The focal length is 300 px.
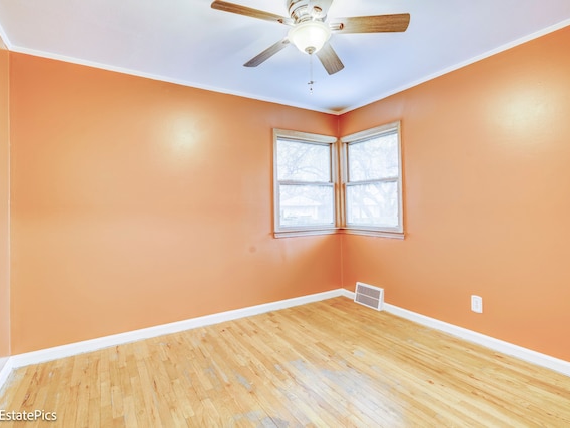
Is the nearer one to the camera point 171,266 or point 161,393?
point 161,393

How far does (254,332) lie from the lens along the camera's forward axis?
9.88ft

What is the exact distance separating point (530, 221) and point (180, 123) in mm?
3239

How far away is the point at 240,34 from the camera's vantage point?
2269mm

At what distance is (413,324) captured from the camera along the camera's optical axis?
3.13 m

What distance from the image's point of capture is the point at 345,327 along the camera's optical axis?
3086 millimetres

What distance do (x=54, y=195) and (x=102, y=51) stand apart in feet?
4.15

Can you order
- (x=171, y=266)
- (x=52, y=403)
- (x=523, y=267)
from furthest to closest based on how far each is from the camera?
1. (x=171, y=266)
2. (x=523, y=267)
3. (x=52, y=403)

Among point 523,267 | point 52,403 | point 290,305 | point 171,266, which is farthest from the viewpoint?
point 290,305

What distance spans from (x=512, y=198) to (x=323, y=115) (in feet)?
8.03

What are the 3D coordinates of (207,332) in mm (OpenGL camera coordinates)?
(-772, -1186, -3032)

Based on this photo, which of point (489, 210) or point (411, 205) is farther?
point (411, 205)

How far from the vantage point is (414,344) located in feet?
8.80

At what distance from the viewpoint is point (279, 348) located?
2.67 m

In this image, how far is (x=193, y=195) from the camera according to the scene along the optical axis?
316 cm

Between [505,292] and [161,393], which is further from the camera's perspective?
[505,292]

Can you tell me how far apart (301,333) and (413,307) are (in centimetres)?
127

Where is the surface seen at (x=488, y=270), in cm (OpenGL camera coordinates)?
(178, -49, -261)

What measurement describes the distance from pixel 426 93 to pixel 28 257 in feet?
12.8

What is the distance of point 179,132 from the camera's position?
3.09m

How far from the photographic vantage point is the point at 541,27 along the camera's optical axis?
2.19m

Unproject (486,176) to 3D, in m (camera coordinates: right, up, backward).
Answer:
(1.75, 0.32, -2.59)

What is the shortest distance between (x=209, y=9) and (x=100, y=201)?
1850 mm
